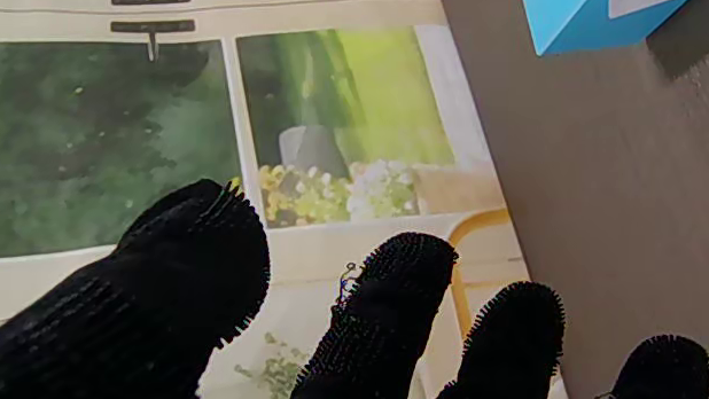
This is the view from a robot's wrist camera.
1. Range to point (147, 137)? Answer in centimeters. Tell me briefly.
Measured from the camera, point (147, 137) is 50.3 cm away.
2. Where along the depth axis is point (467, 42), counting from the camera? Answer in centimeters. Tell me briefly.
From the viewpoint of this photo, point (467, 42) is 56.0 cm away.
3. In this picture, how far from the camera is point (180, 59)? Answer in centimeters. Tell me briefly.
Relative to the camera, point (180, 59) sits at a depth of 54.0 cm.
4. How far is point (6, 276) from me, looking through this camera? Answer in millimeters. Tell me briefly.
Looking through the camera, point (6, 276) is about 437 mm away.
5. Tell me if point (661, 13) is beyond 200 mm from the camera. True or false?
True
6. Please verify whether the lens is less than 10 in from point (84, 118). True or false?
False
